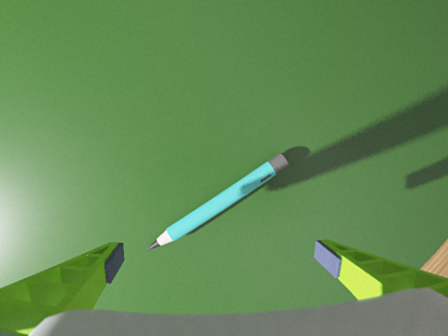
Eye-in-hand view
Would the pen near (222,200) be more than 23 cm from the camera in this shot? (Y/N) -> N.
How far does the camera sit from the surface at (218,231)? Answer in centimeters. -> 18.9
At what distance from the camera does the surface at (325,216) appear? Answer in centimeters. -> 19.5
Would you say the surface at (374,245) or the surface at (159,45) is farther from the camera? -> surface at (374,245)
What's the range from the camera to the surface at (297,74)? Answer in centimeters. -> 18.3
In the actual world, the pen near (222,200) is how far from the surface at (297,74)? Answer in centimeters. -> 9.4
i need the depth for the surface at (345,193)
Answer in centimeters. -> 19.4
